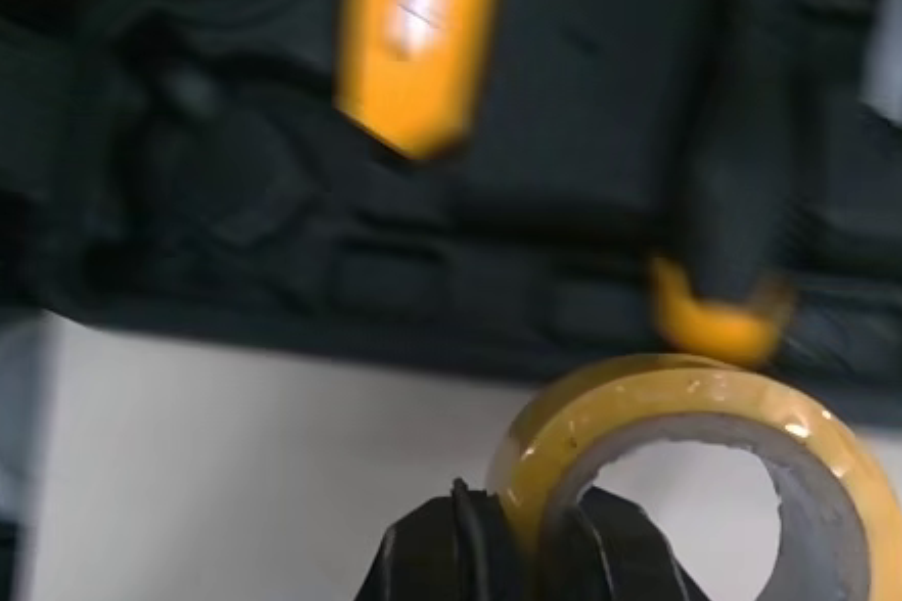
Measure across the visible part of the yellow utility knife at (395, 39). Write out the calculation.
Real size ~ 3.2 cm
Edge pixels: (337, 34), (488, 48)
Size in the image = sqrt((488 - 337)**2 + (48 - 34)**2) = 152 px
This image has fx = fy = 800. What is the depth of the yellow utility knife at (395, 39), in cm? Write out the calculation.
Depth = focal length * real size / size in the image = 800 * 3.2 / 152 = 16.8 cm
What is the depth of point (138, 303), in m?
0.164
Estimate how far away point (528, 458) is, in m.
0.088
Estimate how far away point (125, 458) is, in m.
0.181
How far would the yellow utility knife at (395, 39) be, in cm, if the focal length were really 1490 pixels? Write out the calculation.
Depth = focal length * real size / size in the image = 1490 * 3.2 / 152 = 31.4 cm
